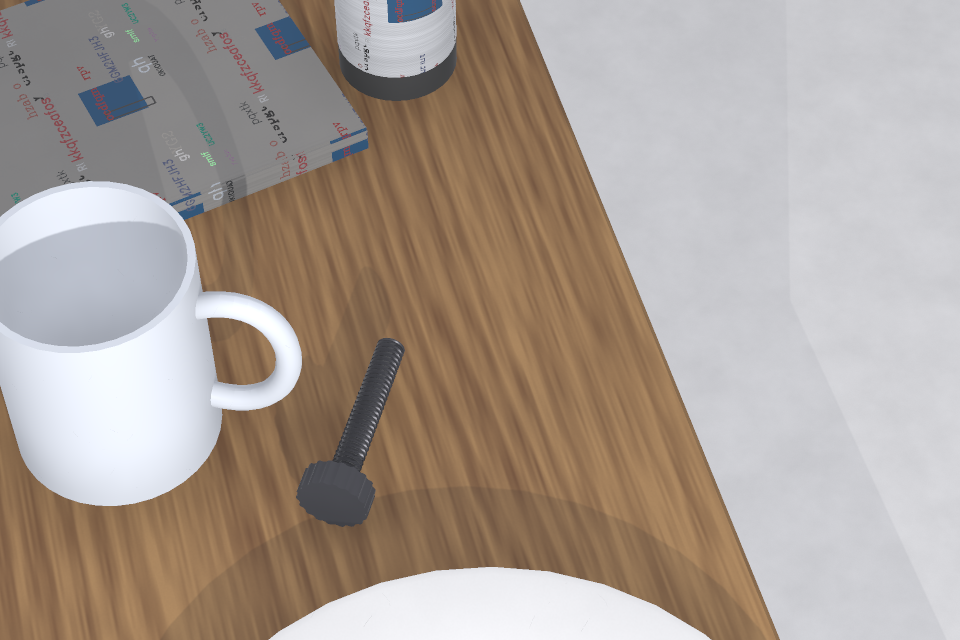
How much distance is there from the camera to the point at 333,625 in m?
0.806

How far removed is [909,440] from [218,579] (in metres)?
1.244

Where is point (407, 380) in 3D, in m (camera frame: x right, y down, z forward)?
(-0.030, 0.025, 0.899)

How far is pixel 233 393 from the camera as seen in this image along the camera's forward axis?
0.861 metres

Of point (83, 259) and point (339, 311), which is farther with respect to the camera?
point (339, 311)

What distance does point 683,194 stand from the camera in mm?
2171

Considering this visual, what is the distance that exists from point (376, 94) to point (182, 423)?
21.8 centimetres

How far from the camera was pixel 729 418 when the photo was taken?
78.84 inches

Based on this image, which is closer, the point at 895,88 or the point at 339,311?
the point at 339,311

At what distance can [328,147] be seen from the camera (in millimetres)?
965

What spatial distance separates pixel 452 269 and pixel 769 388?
44.33 inches

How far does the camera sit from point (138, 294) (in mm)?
883

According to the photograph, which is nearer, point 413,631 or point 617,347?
point 413,631

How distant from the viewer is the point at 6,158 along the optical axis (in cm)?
96.0

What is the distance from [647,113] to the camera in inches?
88.18

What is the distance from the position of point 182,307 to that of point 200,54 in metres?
0.228

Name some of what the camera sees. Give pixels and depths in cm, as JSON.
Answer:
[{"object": "mug", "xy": [132, 384], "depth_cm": 80.7}]

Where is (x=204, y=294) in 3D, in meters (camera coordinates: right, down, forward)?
(-0.102, -0.009, 0.818)
